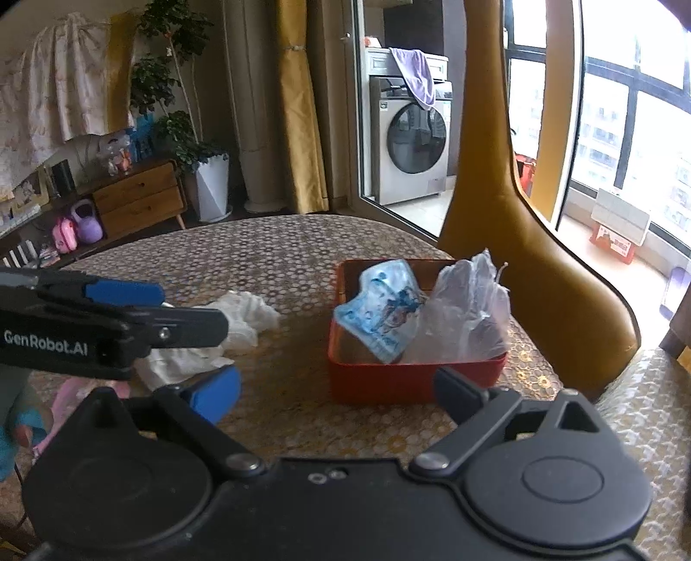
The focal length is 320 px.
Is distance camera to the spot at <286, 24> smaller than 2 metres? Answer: yep
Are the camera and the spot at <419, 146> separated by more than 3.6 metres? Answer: nope
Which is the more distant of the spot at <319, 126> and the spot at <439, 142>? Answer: the spot at <439, 142>
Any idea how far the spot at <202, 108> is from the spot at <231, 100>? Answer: 0.19 metres
